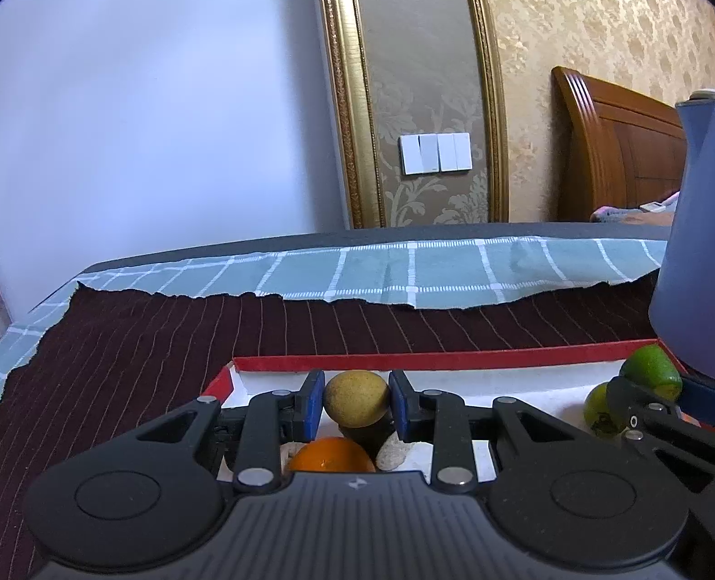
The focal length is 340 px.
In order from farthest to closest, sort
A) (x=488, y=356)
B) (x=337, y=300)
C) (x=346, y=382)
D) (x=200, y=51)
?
(x=200, y=51), (x=337, y=300), (x=488, y=356), (x=346, y=382)

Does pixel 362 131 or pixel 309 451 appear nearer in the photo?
pixel 309 451

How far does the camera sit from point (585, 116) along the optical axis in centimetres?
68.9

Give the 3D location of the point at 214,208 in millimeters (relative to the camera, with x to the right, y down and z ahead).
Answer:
(-358, -206, 784)

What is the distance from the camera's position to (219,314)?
0.350m

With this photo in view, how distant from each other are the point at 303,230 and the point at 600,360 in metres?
0.754

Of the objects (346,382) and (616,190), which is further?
(616,190)

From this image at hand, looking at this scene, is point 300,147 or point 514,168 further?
point 514,168

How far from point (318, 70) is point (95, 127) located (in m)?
0.610

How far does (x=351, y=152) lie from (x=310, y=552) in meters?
0.725

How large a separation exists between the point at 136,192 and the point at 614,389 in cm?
96.9

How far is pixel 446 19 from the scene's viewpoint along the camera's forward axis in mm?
591

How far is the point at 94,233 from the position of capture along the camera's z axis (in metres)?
0.735

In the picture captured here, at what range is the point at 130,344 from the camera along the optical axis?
313 millimetres

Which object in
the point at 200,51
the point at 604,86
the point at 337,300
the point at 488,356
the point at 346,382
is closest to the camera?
the point at 346,382

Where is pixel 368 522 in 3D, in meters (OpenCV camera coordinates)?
(0.002, 0.039, 0.048)

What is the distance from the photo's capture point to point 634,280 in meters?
0.292

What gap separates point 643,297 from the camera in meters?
0.268

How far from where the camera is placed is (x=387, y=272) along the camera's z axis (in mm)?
401

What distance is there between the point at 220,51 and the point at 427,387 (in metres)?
0.843

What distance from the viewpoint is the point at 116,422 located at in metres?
0.212

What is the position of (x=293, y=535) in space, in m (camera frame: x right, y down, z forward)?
(-0.010, 0.040, 0.044)

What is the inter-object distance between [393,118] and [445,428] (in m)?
0.731
